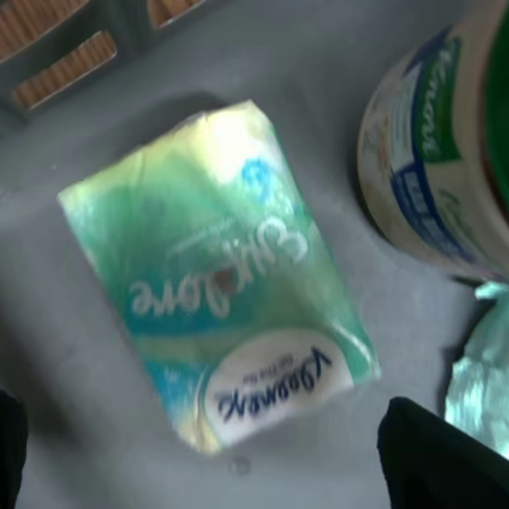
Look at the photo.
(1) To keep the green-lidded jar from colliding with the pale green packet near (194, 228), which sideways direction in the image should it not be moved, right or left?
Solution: left
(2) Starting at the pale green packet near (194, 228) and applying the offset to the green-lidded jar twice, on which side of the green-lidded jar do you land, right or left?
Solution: right
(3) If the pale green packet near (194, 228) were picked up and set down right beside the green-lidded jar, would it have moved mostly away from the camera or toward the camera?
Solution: toward the camera
